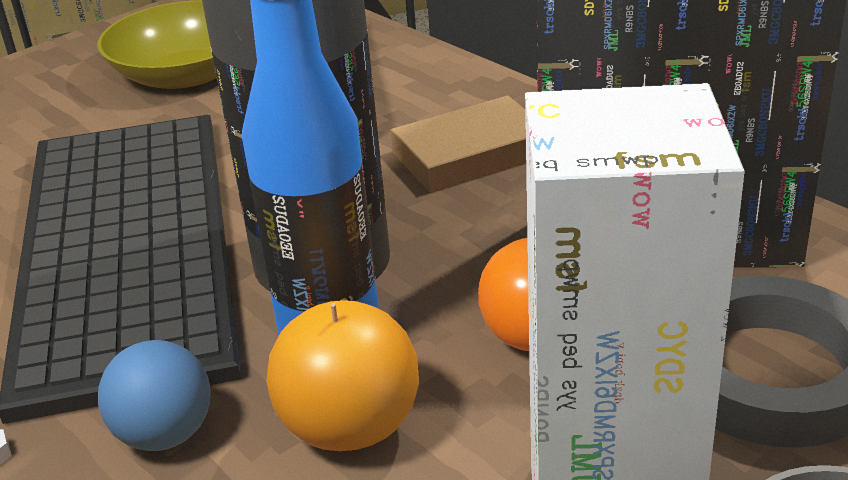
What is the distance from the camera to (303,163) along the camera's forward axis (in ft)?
1.821

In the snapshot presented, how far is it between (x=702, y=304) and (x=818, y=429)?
0.179 m

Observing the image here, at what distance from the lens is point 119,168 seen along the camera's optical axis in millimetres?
796

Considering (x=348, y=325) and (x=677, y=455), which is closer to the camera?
(x=677, y=455)

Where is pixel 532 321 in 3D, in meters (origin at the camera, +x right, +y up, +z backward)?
(0.045, -0.034, -0.463)

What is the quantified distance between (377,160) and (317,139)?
116mm

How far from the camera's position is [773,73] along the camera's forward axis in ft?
1.985

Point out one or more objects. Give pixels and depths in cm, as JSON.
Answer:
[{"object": "bowl", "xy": [161, 46], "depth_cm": 98.0}]

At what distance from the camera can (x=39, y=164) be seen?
2.671 feet

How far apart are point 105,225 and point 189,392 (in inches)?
8.54

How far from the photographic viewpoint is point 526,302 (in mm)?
594

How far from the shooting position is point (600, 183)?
15.19 inches

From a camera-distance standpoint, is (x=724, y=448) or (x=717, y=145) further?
(x=724, y=448)

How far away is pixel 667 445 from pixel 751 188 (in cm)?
23.9

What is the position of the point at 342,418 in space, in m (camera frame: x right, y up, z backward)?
(-0.039, -0.086, -0.537)

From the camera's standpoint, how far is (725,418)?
0.564 m

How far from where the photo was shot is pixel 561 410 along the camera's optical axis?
44.8 cm

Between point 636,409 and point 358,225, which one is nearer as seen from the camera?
point 636,409
